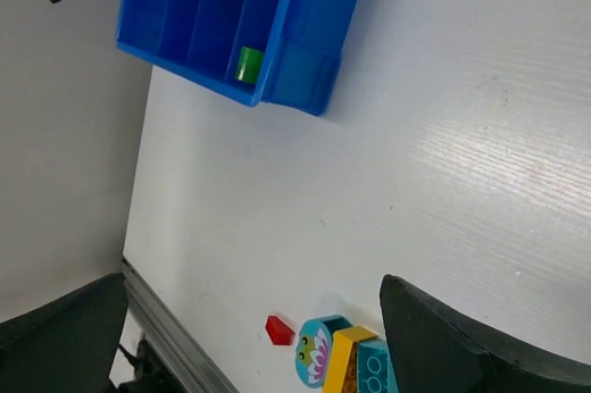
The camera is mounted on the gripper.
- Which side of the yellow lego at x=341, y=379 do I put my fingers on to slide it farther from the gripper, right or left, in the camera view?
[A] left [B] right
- A
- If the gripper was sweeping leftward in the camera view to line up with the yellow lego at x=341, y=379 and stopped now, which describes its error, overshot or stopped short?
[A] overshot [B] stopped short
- A
